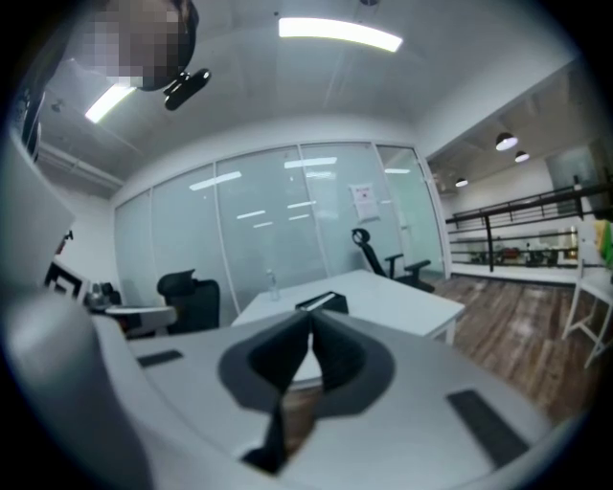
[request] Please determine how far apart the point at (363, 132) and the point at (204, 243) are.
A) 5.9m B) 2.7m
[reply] B) 2.7m
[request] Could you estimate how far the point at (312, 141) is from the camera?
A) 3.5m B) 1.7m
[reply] B) 1.7m
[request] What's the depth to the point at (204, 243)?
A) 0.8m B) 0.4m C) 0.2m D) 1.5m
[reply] D) 1.5m
